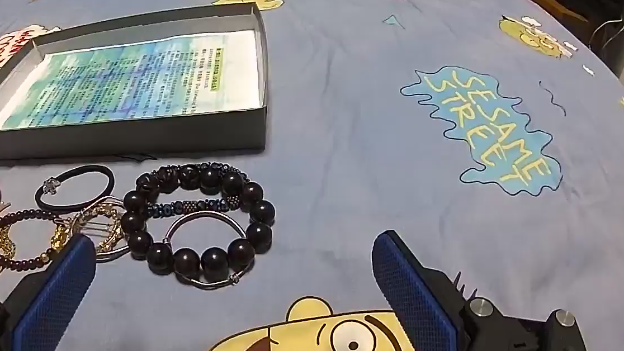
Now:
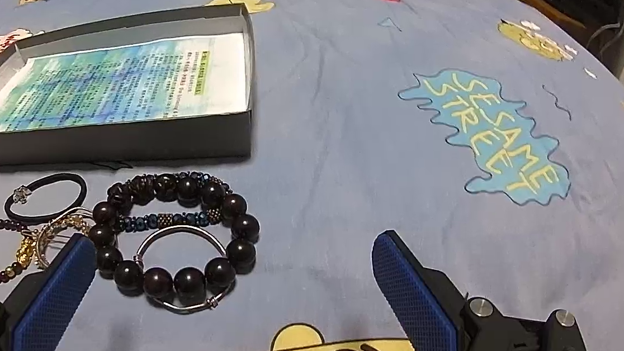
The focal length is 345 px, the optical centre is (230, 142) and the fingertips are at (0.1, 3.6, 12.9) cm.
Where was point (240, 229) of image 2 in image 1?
[258, 214]
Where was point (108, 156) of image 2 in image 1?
[132, 149]
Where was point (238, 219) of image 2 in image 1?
[256, 205]
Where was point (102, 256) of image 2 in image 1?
[134, 240]
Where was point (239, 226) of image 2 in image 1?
[257, 211]
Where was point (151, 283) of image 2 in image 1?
[180, 262]
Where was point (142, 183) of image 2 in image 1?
[168, 173]
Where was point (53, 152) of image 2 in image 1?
[79, 146]
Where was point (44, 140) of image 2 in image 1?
[68, 134]
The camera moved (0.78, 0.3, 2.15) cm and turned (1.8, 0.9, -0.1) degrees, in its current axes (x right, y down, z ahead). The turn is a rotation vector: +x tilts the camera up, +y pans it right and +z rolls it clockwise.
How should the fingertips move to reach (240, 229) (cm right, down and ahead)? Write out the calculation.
Match in image 1: (258, 214)
Lens distortion: small
Corrected for the turn = (258, 214) rotated by (-1.8, -0.9, 0.1) degrees = (253, 225)
Disparity in x = 253 - 240 = 13 px
Pixels from centre = 253 - 230 = 23 px
Depth = (focal length * move right - pixels from centre * move ahead) / disparity = (345 * 0.78 - 23 * 2.15) / 13 = (269.1 - 49.45) / 13 = 219.65 / 13 = 16.9 cm
Right of the camera = (x - centre x) * depth / focal length = (240 - 230) * 16.9 / 345 = 0.5 cm
Down from the camera = (y - centre y) * depth / focal length = (229 - 142) * 16.9 / 345 = 4.3 cm
Offset = (right, down, depth) - fingertips = (0.5, 4.3, 16.9) - (0.1, 3.6, 12.9) = (0.4, 0.7, 4.0) cm
Would the fingertips close on that exact spot? no
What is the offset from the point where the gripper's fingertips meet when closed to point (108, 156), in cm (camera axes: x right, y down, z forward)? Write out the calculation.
Match in image 1: (132, 149)
Lens distortion: too large to triangulate
Depth ≈ 22.3 cm
Right of the camera ≈ -8.3 cm
Down from the camera ≈ 1.0 cm
Offset = (right, down, depth) - fingertips = (-8.3, 1.0, 22.3) - (0.1, 3.6, 12.9) = (-8.4, -2.6, 9.4) cm
Would the fingertips close on that exact spot? no
